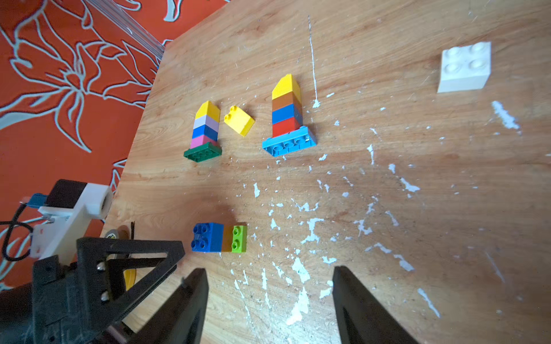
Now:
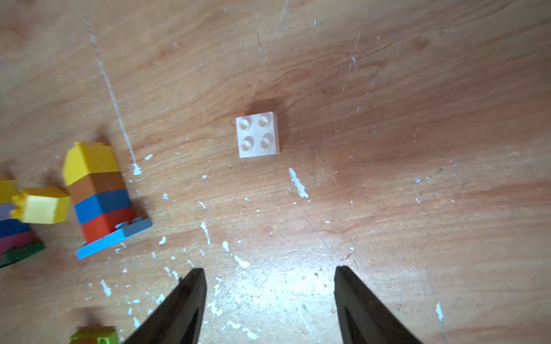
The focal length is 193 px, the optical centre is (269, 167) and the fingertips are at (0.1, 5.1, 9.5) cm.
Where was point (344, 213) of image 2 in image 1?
out of view
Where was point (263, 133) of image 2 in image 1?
[475, 58]
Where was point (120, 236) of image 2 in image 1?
[304, 132]
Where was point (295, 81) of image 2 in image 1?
[512, 30]
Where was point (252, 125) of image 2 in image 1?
[462, 53]
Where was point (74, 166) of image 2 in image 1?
[284, 85]
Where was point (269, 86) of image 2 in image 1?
[477, 36]
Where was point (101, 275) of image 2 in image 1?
[256, 179]
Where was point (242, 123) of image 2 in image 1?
[448, 53]
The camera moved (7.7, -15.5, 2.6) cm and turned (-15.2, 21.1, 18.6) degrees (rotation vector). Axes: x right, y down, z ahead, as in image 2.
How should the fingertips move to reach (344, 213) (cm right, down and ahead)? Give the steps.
Same point in image 1: out of view, so can't triangulate
Estimated depth ≈ 16.3 cm
Right of the camera ≈ 6.3 cm
Down from the camera ≈ 3.6 cm
From the fingertips = (right, down, depth) − fingertips = (6.3, 3.6, 16.3) − (0.1, 5.1, 9.5) = (6.2, -1.5, 6.8) cm
If I closed now, would that point be between the fingertips? no
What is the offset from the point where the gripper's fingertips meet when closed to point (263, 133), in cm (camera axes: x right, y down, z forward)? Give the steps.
Same point in image 1: (475, 58)
Lens distortion: small
Corrected for the turn = (475, 58) rotated by (15.2, -21.1, -18.6) degrees = (343, -33)
Disparity in y = -33 − 133 = -166 px
Pixels from centre = -33 − 167 = -200 px
Depth = (focal length × move down − pixels from centre × move ahead) / disparity = (193 × (-15.5) − (-200) × 2.6) / (-166) = (-2991.5 − (-520)) / (-166) = -2471.5 / (-166) = 14.9 cm
Right of the camera ≈ -0.4 cm
Down from the camera ≈ -2.4 cm
From the fingertips = (right, down, depth) − fingertips = (-0.4, -2.4, 14.9) − (0.1, 5.1, 9.5) = (-0.5, -7.5, 5.4) cm
If I closed now, would that point be between the fingertips? no
